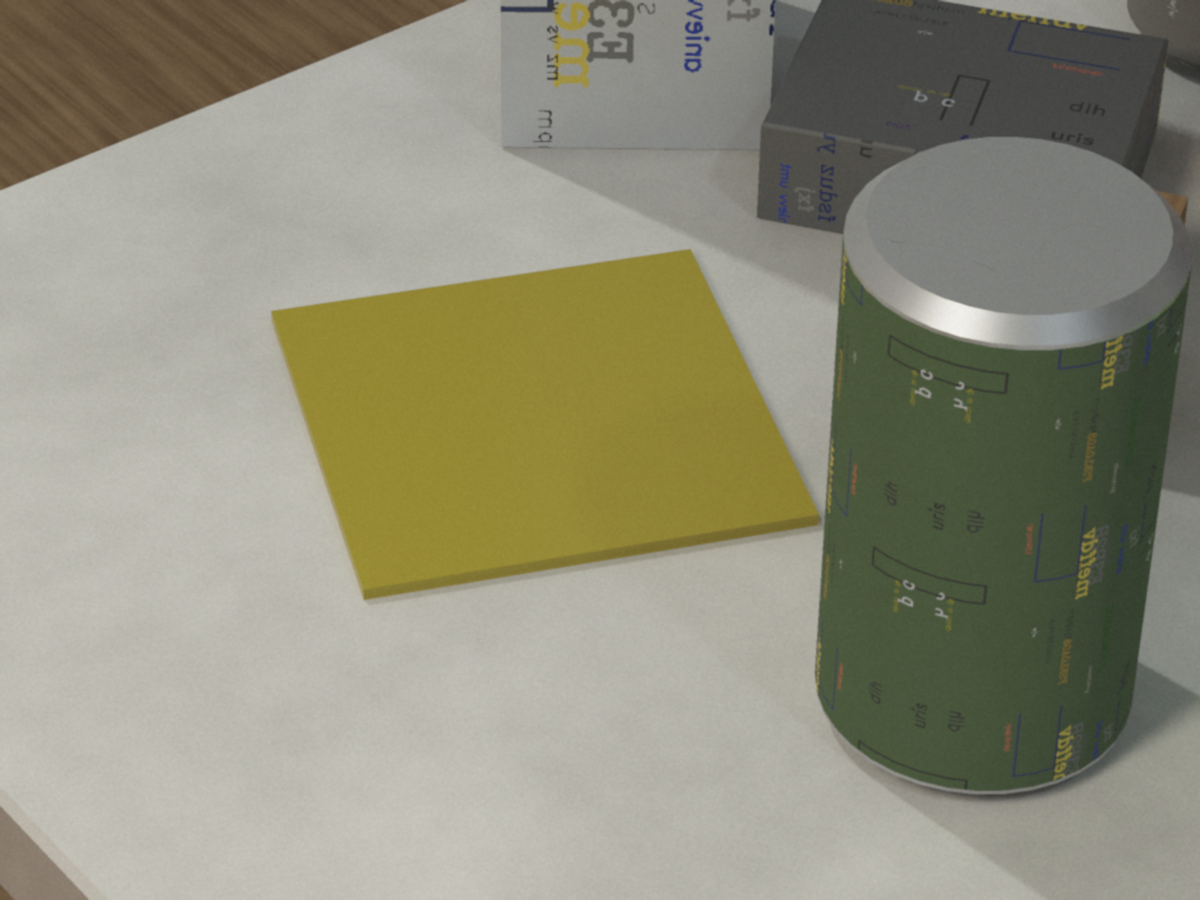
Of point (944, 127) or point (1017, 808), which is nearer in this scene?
point (1017, 808)

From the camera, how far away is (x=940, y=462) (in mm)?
717

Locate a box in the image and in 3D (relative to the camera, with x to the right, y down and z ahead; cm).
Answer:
(944, 91), at (8.4, -8.7, 92.2)

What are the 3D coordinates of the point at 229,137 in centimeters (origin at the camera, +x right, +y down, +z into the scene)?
(-9.3, -7.8, 95.3)

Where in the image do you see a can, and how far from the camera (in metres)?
(996,460), 0.712 metres

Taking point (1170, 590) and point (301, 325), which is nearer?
point (1170, 590)

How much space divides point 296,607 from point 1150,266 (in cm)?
21.0

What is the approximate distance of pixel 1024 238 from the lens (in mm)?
714

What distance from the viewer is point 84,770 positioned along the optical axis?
30.50 inches

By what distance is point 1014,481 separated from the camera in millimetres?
715

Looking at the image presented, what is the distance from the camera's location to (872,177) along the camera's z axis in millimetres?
910

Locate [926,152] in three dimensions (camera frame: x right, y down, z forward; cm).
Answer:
(6.3, -5.8, 73.6)

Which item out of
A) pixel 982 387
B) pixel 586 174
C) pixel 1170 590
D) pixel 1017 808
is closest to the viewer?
pixel 982 387

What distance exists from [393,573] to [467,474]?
0.122ft

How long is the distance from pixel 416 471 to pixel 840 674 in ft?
0.408

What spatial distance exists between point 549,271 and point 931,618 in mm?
196

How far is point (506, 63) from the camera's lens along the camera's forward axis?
3.065ft

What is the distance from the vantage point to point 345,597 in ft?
2.682

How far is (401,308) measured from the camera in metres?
0.893
